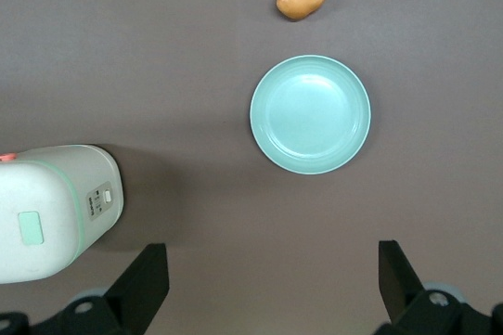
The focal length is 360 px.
Operator: Give me the range from the camera to the pale green button at (30, 222).
Robot: Approximately 449 millimeters
Operator: Tell me if the pale green plate would slide into a 300 millimeters opening without touching the sides. Answer yes or no.
Robot: Yes
